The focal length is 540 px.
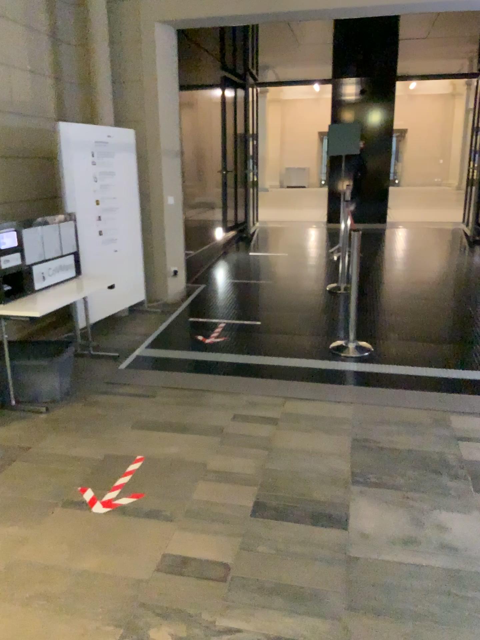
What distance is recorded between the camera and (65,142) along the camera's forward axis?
4.50m

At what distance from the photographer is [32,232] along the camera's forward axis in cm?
380

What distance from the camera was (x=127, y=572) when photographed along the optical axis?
213 centimetres

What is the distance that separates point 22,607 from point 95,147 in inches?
149

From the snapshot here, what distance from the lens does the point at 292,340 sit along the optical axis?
16.0 ft

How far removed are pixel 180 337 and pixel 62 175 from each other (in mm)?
1718

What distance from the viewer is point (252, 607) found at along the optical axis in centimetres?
197

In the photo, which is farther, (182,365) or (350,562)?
(182,365)

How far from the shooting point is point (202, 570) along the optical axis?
2143 mm

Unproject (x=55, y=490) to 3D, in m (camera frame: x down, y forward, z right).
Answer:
(0.88, 2.68, -0.92)

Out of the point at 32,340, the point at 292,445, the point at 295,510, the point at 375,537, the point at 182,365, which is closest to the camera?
the point at 375,537

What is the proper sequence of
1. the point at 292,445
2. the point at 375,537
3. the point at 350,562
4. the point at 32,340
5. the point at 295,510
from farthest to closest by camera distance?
the point at 32,340
the point at 292,445
the point at 295,510
the point at 375,537
the point at 350,562

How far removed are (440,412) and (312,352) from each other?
52.7 inches

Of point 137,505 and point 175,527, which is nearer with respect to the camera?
point 175,527

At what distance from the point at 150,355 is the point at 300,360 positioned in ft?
4.10

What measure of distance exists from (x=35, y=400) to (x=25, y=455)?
27.4 inches

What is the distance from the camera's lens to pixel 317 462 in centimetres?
291

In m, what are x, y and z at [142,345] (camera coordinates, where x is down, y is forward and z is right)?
(0.28, 4.69, -0.84)

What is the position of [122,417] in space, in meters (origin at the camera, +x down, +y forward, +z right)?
(0.67, 3.45, -0.75)

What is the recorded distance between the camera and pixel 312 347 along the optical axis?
15.5 feet

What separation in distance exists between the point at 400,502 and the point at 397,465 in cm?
34

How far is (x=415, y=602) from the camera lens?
1.98m

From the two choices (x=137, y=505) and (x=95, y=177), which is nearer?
(x=137, y=505)
